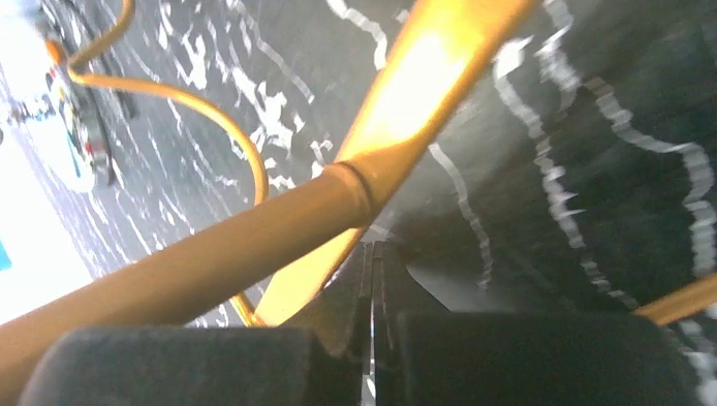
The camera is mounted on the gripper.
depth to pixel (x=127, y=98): 27 cm.
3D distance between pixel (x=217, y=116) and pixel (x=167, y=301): 14 cm.
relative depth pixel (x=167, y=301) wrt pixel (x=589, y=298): -3 cm.
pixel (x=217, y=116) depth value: 20 cm.
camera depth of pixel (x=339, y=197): 9 cm.
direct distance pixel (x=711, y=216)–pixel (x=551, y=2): 5 cm.
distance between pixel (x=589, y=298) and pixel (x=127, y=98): 27 cm.
